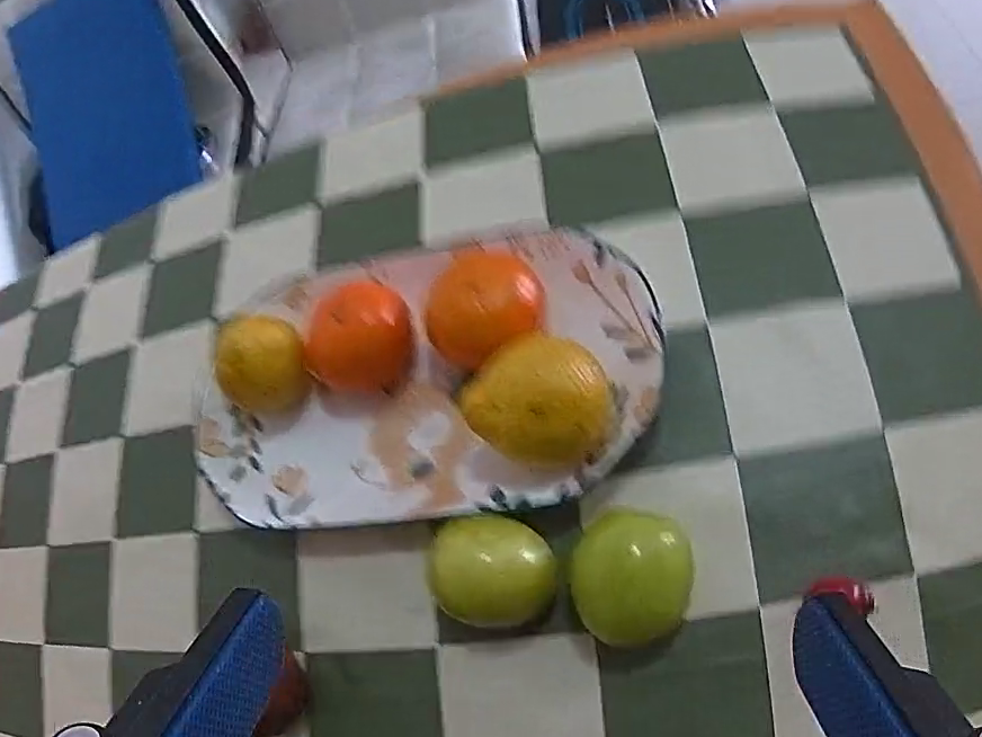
Q: If the photo were rotated 90 degrees clockwise, which would be further left: the green apple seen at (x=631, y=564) or the orange fruit seen at (x=487, y=299)?
A: the green apple
Q: Suppose you tipped the photo onto its side so its top edge faced right. Which of the orange fruit seen at (x=487, y=299) or the green apple would sit nearer the right edge?
A: the orange fruit
